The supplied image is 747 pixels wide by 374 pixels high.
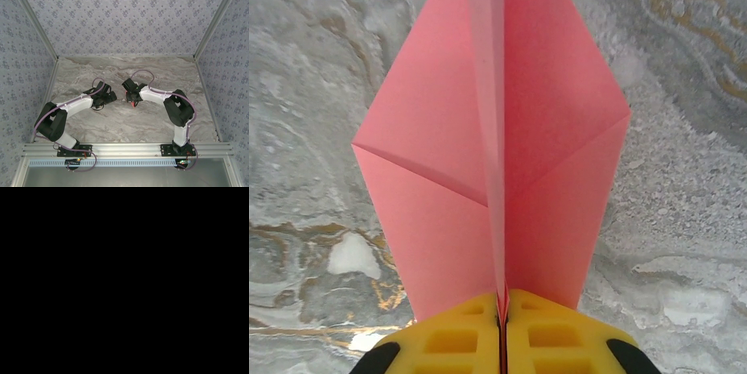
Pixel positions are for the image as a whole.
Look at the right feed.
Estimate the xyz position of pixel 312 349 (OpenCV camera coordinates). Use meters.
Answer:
(-0.076, 0.066, 0.126)

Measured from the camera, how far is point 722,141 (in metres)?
0.12

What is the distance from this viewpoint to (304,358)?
4.99 inches

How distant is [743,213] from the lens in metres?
0.12

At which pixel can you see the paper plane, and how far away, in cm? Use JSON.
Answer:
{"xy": [505, 148], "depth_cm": 9.7}

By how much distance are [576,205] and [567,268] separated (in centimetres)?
2.2

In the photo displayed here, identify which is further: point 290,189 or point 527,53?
point 290,189

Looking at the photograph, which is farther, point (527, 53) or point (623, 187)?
point (623, 187)

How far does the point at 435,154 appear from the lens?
3.86 inches

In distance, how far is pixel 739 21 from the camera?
113 millimetres

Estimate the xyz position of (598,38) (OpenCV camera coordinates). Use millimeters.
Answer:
(37, -55, 116)

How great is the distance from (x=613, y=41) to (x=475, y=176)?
0.240 ft

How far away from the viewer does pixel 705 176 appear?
11.6 cm

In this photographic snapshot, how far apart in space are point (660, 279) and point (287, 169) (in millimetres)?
152

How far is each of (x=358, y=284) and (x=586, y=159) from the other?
0.10m

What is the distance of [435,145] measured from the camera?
9.8 centimetres

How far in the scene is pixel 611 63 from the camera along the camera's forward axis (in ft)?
0.38
